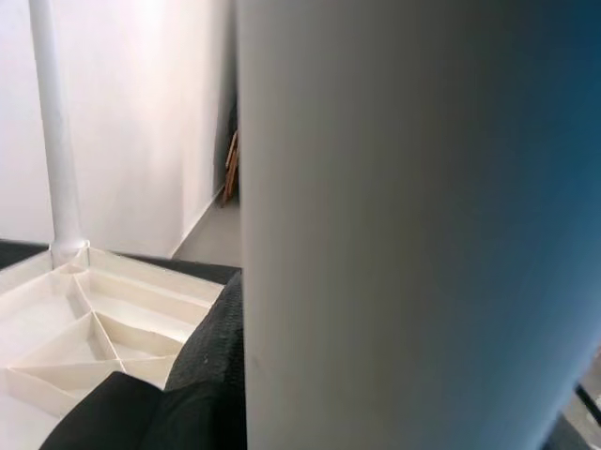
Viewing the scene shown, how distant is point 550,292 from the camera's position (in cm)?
4.9

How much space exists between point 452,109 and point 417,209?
0.041 ft

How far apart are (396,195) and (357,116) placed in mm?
11

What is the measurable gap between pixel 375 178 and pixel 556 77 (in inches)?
0.87

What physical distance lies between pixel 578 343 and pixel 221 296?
0.070 meters

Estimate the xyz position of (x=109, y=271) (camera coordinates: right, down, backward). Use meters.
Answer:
(-0.264, 0.064, -0.518)

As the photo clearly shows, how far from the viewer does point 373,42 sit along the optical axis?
4.3 cm

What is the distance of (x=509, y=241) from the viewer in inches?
1.86

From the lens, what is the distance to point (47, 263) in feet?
1.714

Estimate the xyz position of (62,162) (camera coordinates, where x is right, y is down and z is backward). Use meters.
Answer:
(-0.284, -0.073, -0.448)

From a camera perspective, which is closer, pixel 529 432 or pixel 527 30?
pixel 527 30

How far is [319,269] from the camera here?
2.12 inches

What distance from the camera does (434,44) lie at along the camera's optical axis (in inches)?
1.65

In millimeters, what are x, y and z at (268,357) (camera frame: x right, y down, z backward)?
(-6, 22, -62)

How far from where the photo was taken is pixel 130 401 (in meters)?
0.064

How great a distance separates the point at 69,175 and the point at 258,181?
1.617ft

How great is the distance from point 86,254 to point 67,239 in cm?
3.3

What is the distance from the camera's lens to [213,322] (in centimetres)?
7.9

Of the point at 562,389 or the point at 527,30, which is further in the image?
the point at 562,389

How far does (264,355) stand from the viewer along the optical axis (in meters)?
0.062
